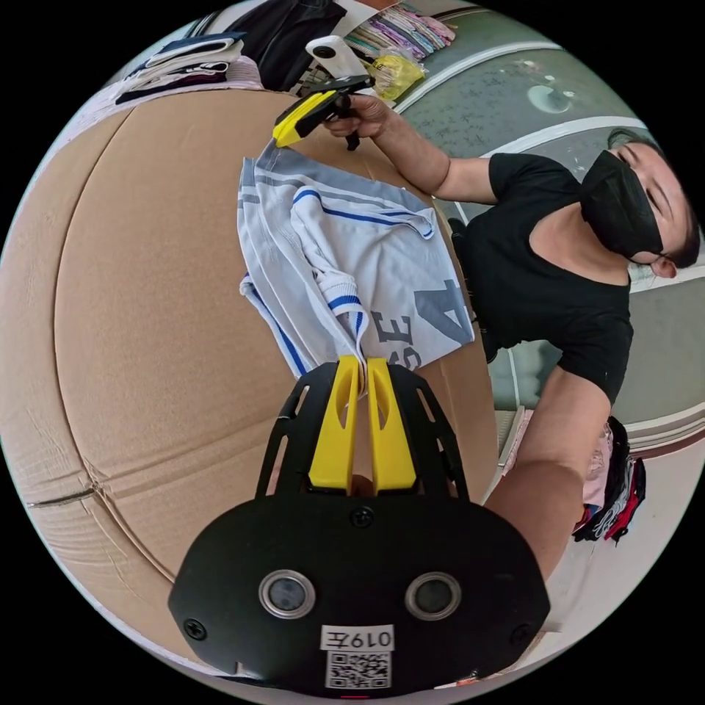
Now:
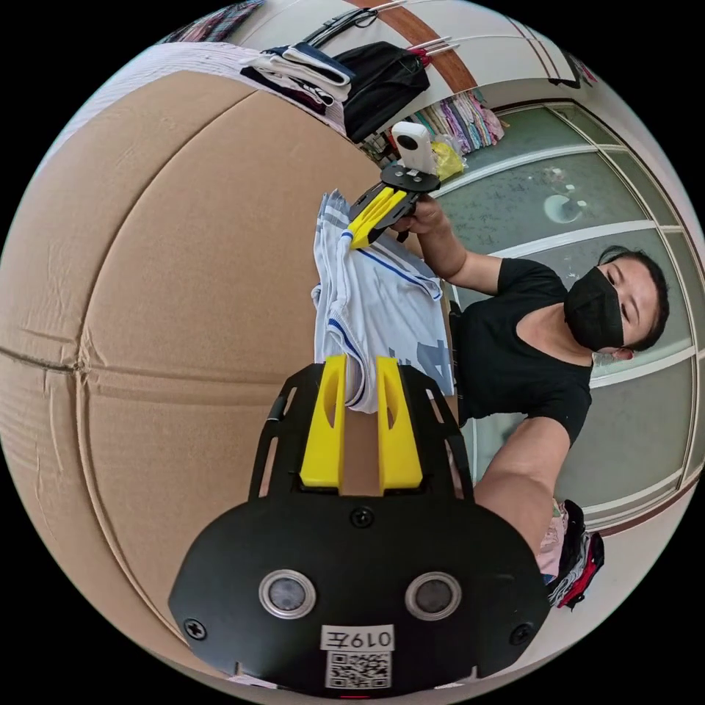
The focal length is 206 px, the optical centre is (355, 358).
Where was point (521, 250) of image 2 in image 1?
[517, 146]
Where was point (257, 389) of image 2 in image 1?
[227, 443]
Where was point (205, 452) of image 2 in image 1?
[209, 508]
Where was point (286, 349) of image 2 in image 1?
[240, 390]
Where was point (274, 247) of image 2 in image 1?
[184, 278]
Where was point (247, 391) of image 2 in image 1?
[219, 448]
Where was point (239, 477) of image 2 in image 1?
hidden
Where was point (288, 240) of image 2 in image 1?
[199, 258]
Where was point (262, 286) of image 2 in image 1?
[187, 335]
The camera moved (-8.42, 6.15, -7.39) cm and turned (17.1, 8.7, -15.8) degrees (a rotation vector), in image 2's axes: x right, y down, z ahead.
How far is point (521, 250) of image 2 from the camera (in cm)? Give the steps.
In image 1: (517, 146)
Lens distortion: too large to triangulate
Estimated depth ~ 136.1 cm
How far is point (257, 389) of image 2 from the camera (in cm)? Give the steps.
In image 1: (227, 443)
Lens distortion: too large to triangulate
Estimated depth ~ 20.9 cm
